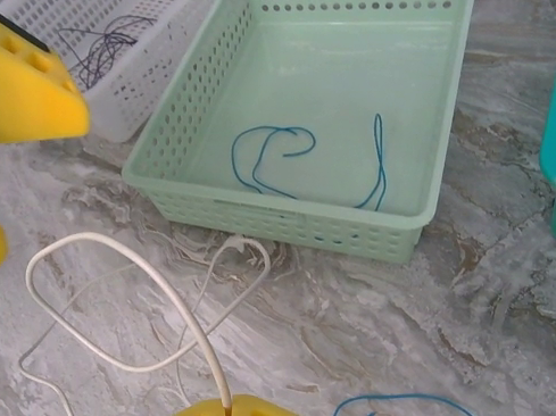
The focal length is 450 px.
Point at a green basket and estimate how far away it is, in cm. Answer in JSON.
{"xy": [290, 224], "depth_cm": 36.6}
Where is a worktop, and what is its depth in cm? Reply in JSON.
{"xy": [370, 321], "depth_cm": 35.4}
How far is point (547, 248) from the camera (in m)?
0.346
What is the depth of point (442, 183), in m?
0.397
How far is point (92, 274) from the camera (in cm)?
44.7
